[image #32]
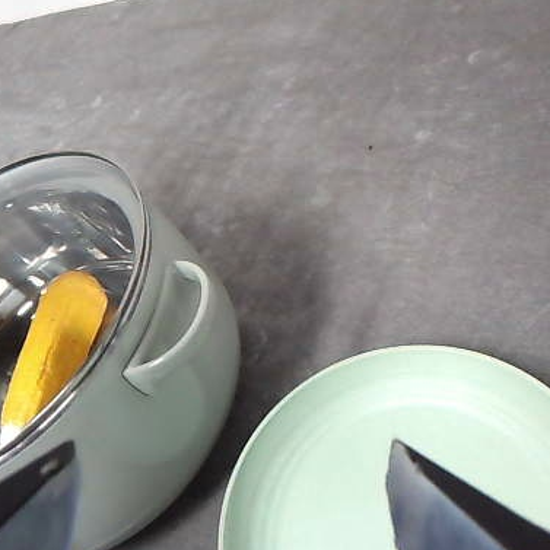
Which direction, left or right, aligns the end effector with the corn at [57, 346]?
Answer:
left
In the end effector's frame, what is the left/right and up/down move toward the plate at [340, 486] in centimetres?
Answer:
6.1 centimeters to the right, 14.6 centimeters down
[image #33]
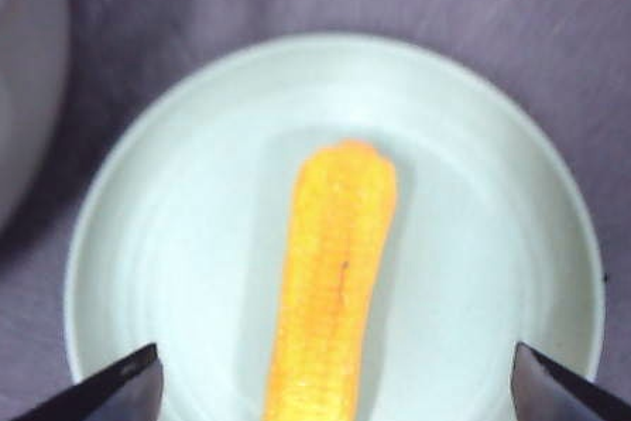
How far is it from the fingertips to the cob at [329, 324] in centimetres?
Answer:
approx. 8.7 centimeters
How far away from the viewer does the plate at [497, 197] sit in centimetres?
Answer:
approx. 26.1 centimeters
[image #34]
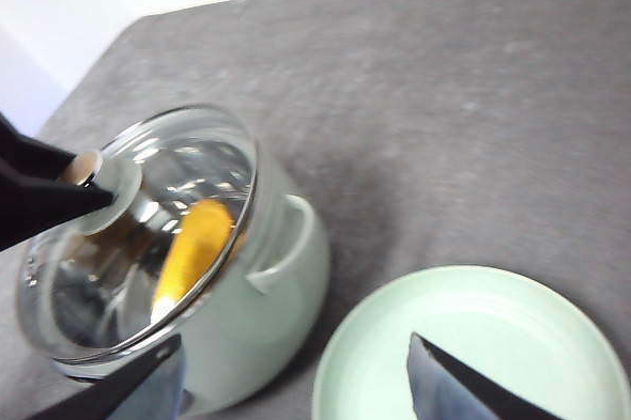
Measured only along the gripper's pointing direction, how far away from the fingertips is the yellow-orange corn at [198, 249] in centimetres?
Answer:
approx. 28.7 centimeters
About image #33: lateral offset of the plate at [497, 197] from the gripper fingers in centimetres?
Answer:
6.5 centimeters to the right
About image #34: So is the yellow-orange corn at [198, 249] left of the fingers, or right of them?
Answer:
left
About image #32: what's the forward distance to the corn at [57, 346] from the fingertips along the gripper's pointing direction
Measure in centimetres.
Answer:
approx. 28.2 centimeters
